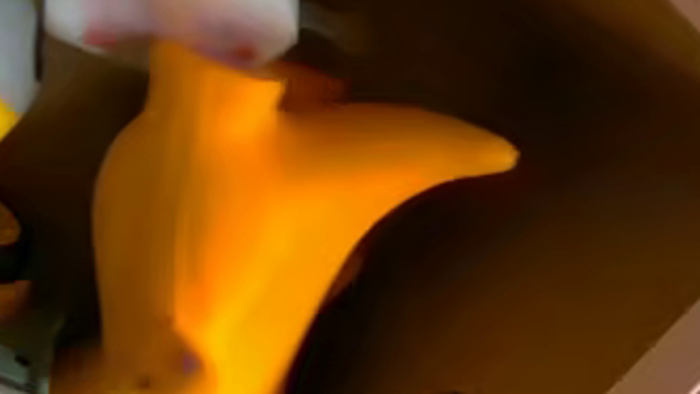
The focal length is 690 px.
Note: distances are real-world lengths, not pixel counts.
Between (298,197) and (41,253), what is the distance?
8.7 cm

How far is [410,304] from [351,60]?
0.225ft

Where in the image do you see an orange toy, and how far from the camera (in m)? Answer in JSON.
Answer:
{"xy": [222, 230], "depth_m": 0.130}

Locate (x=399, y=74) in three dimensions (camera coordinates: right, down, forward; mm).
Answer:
(13, -34, 191)

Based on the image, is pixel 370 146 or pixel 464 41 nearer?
pixel 370 146

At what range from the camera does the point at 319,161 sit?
0.133m

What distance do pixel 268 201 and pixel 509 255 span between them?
6.8 centimetres

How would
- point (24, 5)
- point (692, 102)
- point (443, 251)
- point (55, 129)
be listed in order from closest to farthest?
point (24, 5)
point (692, 102)
point (55, 129)
point (443, 251)

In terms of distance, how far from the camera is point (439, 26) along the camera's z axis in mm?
189

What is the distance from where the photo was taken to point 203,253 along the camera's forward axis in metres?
0.131

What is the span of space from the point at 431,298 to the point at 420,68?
0.063 m

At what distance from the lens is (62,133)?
0.168m

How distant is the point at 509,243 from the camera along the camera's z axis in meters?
0.172

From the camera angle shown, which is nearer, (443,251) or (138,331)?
(138,331)

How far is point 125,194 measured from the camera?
0.441 feet

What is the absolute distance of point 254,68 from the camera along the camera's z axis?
0.426 feet

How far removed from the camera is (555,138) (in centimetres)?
18.0

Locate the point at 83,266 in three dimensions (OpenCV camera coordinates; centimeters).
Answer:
(-7.3, 1.9, 18.3)
